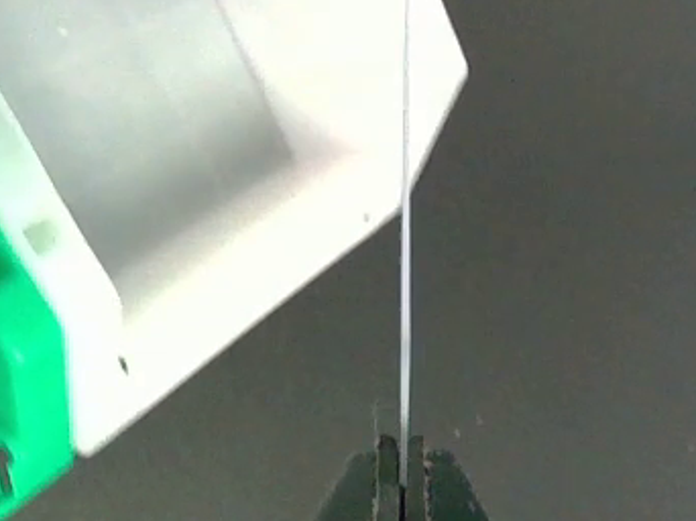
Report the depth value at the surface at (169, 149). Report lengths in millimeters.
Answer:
237 millimeters
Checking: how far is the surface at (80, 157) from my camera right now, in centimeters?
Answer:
22 centimeters
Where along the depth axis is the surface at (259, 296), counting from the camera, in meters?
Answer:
0.22 meters
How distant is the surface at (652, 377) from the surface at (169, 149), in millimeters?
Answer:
284 millimeters
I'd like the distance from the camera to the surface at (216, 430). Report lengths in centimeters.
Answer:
25 centimeters
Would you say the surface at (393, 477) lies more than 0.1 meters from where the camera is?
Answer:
no
